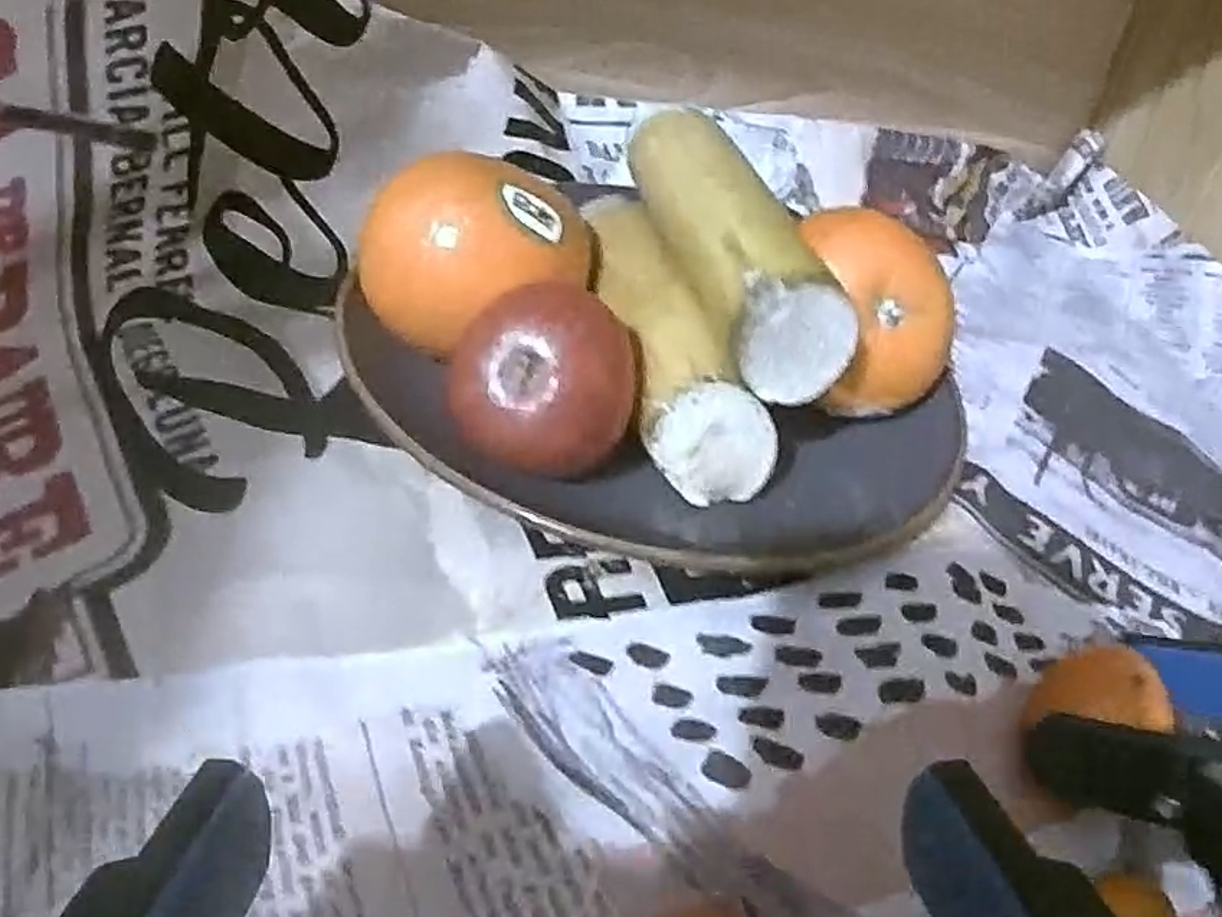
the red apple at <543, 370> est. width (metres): 0.045
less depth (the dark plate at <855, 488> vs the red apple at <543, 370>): red apple
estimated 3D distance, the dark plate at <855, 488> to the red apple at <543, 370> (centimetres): 9.9
